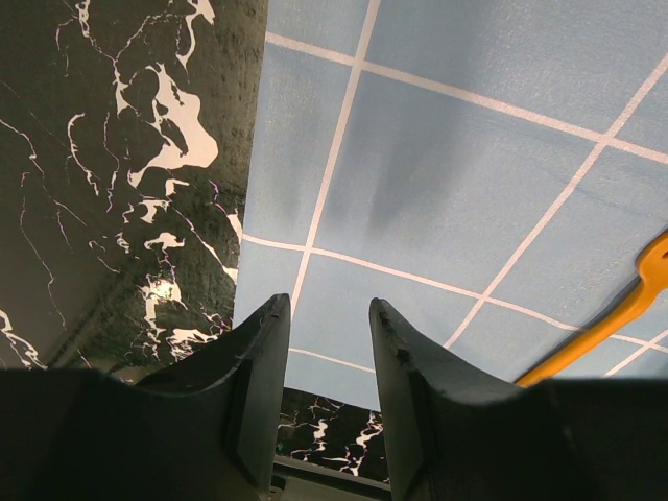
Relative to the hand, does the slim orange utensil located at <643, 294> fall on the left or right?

Right

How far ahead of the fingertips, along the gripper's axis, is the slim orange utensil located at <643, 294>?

1.1 centimeters

